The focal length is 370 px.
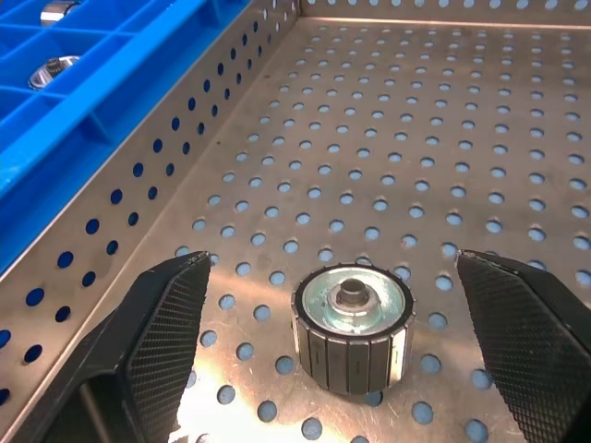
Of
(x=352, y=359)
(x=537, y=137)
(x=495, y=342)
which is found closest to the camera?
(x=495, y=342)

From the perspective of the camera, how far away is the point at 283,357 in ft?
0.51

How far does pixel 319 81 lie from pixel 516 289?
0.766 ft

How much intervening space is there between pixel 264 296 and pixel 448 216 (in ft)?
0.34

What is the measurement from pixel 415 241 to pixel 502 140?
94mm

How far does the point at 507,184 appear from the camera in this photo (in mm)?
197

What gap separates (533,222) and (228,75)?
210 millimetres

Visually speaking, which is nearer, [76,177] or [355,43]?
[76,177]

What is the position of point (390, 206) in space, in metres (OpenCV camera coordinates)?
(0.055, -0.008, 0.198)

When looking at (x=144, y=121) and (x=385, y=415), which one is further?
(x=144, y=121)

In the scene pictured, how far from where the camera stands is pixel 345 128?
24.3cm

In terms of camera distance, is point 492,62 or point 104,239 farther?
point 492,62

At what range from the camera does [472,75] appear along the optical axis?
0.859 feet

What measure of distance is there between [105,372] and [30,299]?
0.12m

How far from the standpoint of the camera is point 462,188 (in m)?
0.20

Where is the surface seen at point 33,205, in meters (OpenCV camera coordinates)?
(-0.108, -0.006, 0.154)

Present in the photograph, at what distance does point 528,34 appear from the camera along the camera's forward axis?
0.929ft

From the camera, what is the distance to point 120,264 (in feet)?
0.64

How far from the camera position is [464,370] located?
14.2 centimetres

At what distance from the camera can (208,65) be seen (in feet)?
0.78

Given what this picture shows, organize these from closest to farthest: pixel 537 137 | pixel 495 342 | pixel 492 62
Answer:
pixel 495 342 < pixel 537 137 < pixel 492 62

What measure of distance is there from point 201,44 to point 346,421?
0.23m

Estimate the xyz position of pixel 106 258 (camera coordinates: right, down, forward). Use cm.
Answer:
(-9.3, 2.0, 18.6)
